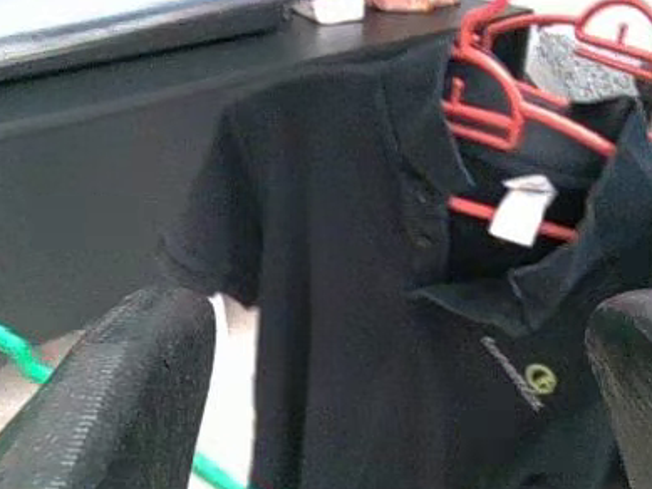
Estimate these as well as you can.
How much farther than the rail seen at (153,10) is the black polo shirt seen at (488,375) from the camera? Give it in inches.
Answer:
8.3 in
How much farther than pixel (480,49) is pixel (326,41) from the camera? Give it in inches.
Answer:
29.5 in
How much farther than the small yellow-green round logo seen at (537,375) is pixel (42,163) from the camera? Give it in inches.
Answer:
16.8 in
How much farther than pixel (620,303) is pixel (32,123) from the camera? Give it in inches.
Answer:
30.6 in
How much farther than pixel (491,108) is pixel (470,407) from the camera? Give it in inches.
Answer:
3.5 in
